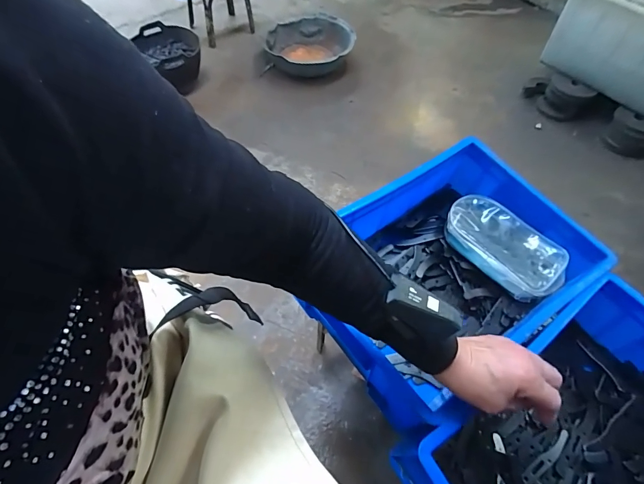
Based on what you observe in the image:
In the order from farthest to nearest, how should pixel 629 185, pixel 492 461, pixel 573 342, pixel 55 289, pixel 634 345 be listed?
pixel 629 185 > pixel 573 342 > pixel 634 345 > pixel 492 461 > pixel 55 289

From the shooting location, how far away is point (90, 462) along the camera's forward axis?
0.167 m

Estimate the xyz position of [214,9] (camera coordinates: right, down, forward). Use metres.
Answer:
(-0.686, -1.486, 2.332)

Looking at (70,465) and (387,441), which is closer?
(70,465)

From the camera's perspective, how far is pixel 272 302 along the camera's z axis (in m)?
1.296

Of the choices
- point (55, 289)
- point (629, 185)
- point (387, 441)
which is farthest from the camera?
point (629, 185)

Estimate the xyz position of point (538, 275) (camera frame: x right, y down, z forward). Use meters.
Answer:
(0.339, 0.052, 0.572)

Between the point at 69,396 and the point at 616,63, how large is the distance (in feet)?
7.263

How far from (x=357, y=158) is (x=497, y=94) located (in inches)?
39.13

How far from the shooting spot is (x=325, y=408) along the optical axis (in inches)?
44.36

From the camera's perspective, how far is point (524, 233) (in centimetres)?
62.1

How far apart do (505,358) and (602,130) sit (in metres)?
1.922

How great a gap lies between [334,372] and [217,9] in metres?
2.347

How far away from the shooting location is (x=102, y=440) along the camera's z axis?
0.574ft

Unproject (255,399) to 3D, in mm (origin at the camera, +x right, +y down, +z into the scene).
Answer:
(-60, 141, 327)

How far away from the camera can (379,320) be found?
33.3cm

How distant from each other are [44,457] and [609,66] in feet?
7.368

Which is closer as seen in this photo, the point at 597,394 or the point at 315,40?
the point at 597,394

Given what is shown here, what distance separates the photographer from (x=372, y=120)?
1719mm

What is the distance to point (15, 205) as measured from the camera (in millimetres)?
110

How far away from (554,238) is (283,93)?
5.175 feet

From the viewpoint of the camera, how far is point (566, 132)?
5.832ft
